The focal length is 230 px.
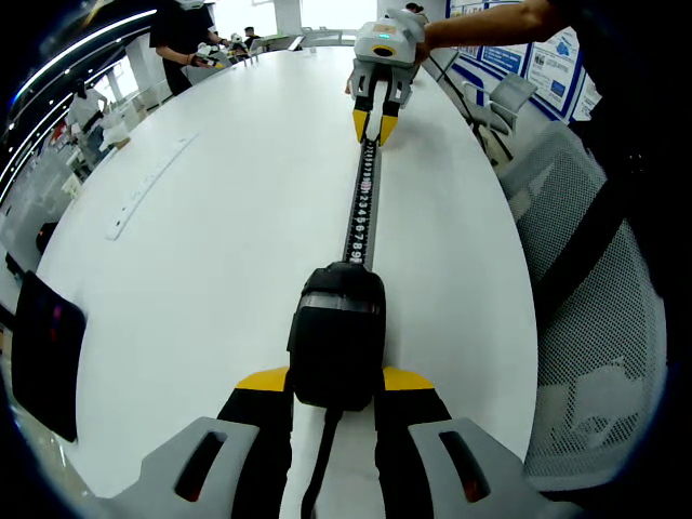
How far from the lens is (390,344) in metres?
0.179

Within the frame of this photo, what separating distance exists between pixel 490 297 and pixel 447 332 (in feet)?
0.216

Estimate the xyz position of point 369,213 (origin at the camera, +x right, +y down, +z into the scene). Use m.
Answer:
(0.031, -0.053, 0.237)

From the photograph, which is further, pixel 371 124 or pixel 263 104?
pixel 263 104

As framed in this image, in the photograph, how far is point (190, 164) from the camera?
1.029 feet

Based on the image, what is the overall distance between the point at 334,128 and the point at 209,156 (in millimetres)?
226

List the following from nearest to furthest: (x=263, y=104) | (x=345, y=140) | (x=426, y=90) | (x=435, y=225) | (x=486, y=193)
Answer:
(x=435, y=225)
(x=486, y=193)
(x=345, y=140)
(x=263, y=104)
(x=426, y=90)

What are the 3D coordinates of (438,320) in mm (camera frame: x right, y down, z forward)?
(89, 51, 187)

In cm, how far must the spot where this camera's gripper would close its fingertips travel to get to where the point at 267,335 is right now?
9.2

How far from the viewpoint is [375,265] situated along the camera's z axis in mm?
214

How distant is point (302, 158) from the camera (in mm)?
298

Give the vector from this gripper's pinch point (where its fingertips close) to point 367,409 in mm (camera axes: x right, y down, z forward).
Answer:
(17, 53, 34)

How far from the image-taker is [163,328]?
7.01 inches

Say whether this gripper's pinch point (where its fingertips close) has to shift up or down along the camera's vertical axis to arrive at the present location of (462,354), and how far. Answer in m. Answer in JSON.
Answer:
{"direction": "down", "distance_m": 0.022}

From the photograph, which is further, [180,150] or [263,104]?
[263,104]

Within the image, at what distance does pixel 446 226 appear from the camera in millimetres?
238

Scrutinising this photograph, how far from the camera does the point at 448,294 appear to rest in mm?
199

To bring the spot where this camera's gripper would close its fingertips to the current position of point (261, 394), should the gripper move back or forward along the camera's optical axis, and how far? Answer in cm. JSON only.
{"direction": "back", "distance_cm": 3.6}

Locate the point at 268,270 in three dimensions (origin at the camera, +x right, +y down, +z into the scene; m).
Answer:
(-0.068, 0.007, 0.211)

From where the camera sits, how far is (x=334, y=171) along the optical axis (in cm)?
28.1

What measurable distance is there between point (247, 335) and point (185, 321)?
72 millimetres

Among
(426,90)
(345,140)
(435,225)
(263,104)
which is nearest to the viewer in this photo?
(435,225)

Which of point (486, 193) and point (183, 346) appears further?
point (486, 193)

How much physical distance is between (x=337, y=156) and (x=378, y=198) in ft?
0.332

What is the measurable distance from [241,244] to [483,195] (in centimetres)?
32.0

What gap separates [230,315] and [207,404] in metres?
0.089

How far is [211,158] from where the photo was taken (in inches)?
12.46
